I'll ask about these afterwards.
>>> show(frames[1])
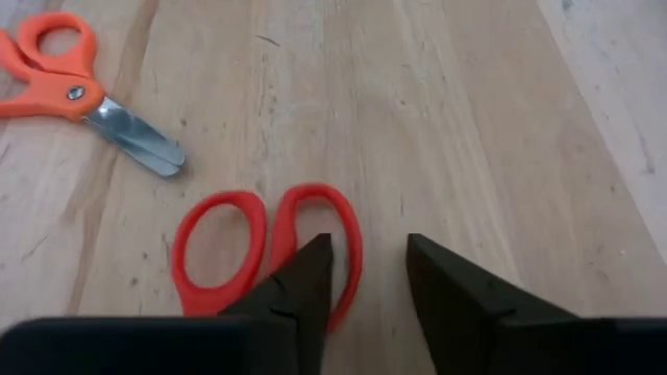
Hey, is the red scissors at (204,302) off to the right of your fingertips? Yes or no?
no
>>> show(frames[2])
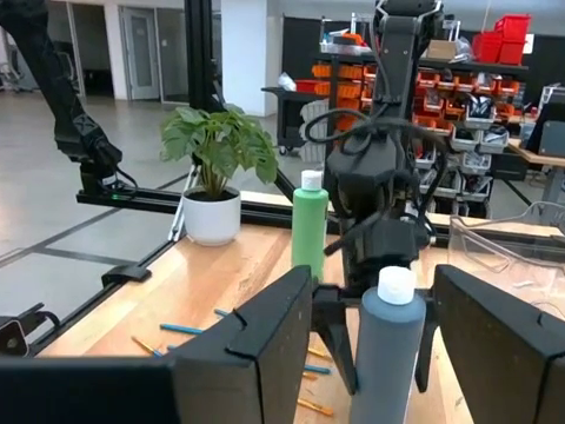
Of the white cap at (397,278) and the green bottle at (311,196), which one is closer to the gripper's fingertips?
the white cap
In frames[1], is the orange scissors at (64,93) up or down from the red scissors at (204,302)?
up
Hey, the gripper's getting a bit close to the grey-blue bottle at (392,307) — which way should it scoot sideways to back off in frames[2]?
left
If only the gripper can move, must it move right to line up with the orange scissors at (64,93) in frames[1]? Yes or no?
no
